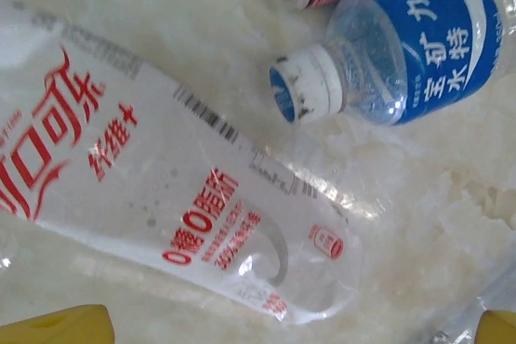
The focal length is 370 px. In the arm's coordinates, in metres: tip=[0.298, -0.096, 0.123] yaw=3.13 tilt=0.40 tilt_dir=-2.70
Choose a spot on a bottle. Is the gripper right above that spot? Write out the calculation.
Bottle: pixel (420, 36)
Going straight down, the gripper lands at: (238, 234)
Offset right in the picture ≈ 0.069 m
Offset up in the picture ≈ 0.078 m
Picture right, in the arm's axes = (cos(yaw), sin(yaw)) = (cos(3.13), sin(3.13)) = (-1.000, 0.012)
Picture up, in the arm's axes = (-sin(yaw), cos(yaw)) = (-0.012, -1.000)
Move = offset right * picture right + offset up * picture up = 0.069 * (-1.000, 0.012) + 0.078 * (-0.012, -1.000) = (-0.070, -0.077) m
Goal = tip + move = (0.298, -0.096) + (-0.070, -0.077) = (0.228, -0.173) m
Length of the move = sqrt((-0.070)^2 + (-0.077)^2) = 0.104 m
Lined up (within 0.02 m)? 0.104 >= 0.02, so no
